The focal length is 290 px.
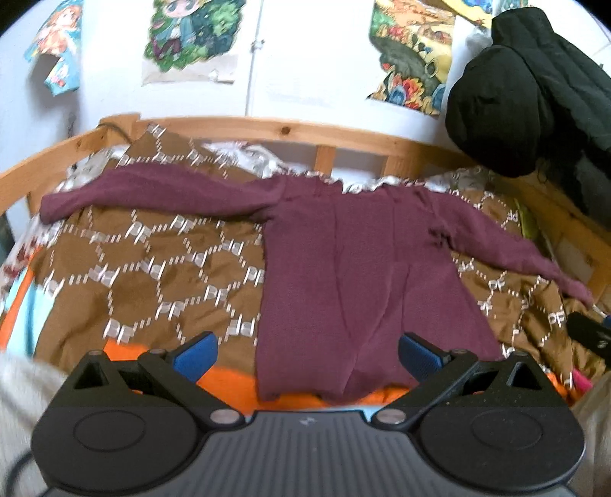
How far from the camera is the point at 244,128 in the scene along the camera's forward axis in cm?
61.1

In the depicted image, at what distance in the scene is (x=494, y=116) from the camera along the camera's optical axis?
1.347 feet

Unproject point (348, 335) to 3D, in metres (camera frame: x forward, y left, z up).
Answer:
(0.343, -0.050, -0.085)

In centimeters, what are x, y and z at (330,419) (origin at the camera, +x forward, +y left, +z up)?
(5.9, -0.5, -3.6)

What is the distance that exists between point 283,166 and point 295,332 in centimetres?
46.7

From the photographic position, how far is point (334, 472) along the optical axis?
0.139 feet

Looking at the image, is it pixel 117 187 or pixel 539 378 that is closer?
pixel 539 378

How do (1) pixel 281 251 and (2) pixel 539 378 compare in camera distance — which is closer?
(2) pixel 539 378

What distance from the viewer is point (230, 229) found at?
483 millimetres

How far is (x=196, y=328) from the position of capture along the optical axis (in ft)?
1.05

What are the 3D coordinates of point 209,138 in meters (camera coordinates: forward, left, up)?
(0.607, 0.239, 0.309)

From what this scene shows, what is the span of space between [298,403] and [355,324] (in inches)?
5.32

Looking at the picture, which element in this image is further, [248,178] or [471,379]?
[248,178]

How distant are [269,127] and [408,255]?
434mm

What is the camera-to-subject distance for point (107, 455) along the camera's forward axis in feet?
0.12

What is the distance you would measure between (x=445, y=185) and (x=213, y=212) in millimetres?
552

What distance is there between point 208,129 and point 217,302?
0.46 metres

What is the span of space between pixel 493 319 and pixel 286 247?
36.6 centimetres

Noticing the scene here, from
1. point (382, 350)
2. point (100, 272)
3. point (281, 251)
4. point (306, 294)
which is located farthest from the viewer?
point (281, 251)

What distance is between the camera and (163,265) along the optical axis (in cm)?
34.3

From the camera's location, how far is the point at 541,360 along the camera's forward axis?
0.31 meters

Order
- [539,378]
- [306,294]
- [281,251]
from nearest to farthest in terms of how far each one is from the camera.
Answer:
[539,378], [306,294], [281,251]

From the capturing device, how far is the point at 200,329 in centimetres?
32.0
